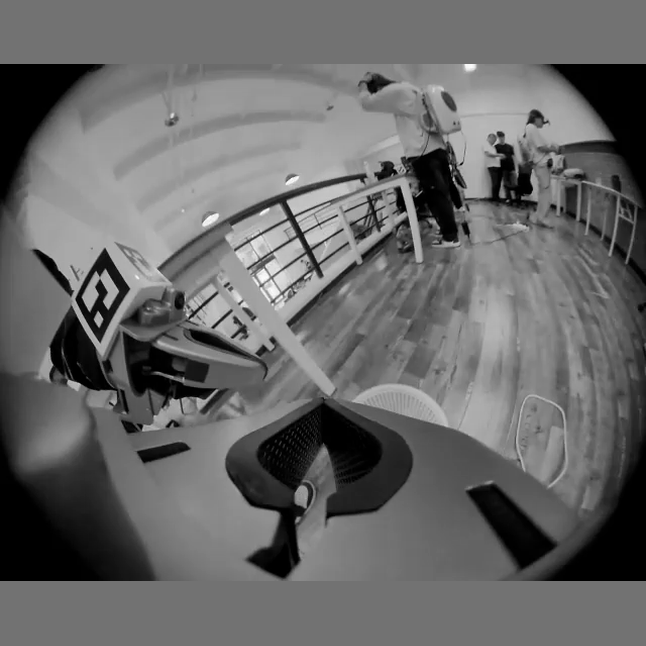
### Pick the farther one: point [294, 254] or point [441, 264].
point [294, 254]

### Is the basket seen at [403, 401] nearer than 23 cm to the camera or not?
No.

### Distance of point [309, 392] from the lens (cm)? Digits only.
76.7

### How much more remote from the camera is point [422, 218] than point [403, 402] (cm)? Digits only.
162.4

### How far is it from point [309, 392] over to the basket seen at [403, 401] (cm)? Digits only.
52.9

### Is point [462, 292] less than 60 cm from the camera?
No.

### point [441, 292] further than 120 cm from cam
No.

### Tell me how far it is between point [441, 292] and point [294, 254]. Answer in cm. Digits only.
126.9

